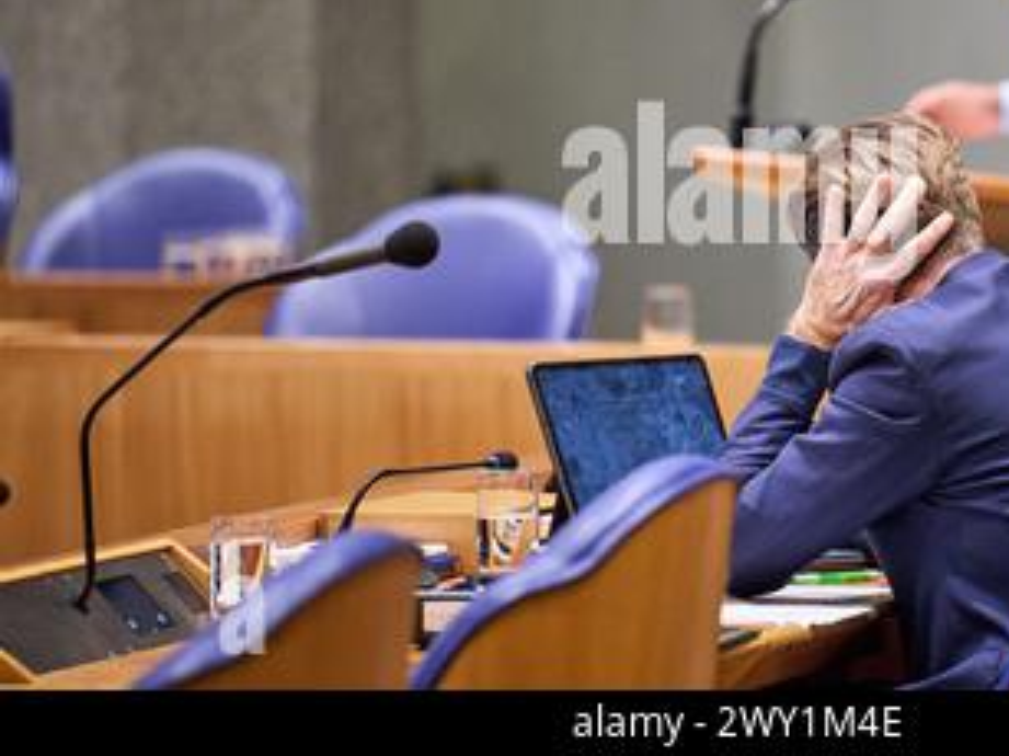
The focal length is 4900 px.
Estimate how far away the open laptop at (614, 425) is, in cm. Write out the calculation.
Edges: (544, 441), (715, 395)
Physical size ~ 21.3 cm
Apparent size = sqrt((715 - 544)**2 + (441 - 395)**2) = 177 px
Distance = focal length * physical size / apparent size = 4900 * 21.3 / 177 = 589.7 cm
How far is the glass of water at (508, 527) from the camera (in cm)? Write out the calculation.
Edges: (507, 470), (507, 570)
Physical size ~ 11.5 cm
Apparent size = 570 - 470 = 100 px
Distance = focal length * physical size / apparent size = 4900 * 11.5 / 100 = 563.5 cm
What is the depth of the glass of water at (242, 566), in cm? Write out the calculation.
Edges: (222, 519), (222, 614)
Physical size ~ 10.2 cm
Apparent size = 614 - 519 = 95 px
Distance = focal length * physical size / apparent size = 4900 * 10.2 / 95 = 526.1 cm
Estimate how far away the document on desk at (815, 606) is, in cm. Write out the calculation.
Edges: (722, 603), (887, 602)
Physical size ~ 18.0 cm
Apparent size = sqrt((887 - 722)**2 + (603 - 602)**2) = 165 px
Distance = focal length * physical size / apparent size = 4900 * 18.0 / 165 = 534.5 cm
